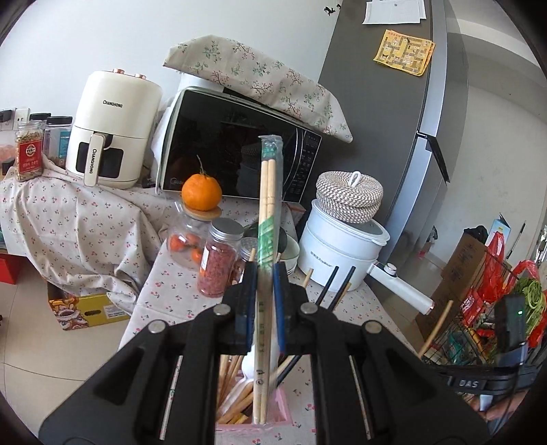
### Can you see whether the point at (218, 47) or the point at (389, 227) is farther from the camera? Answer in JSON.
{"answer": "point at (389, 227)"}

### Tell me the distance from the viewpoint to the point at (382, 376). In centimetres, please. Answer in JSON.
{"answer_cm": 4.1}

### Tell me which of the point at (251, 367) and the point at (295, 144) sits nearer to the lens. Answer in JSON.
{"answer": "point at (251, 367)"}

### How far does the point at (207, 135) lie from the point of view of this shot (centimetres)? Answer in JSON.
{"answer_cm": 45.1}

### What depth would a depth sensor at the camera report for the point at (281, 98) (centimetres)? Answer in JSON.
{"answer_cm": 48.4}

